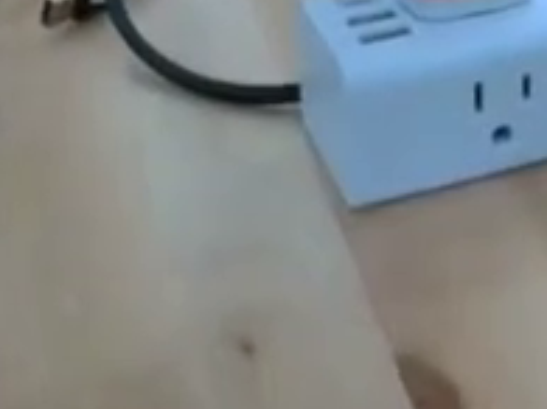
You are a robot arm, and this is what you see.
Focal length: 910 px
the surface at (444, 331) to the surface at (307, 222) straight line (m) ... 0.053
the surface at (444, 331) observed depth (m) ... 0.194
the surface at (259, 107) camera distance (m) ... 0.280
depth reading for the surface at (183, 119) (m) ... 0.280
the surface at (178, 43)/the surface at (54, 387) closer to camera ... surface at (54, 387)
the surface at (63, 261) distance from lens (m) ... 0.233
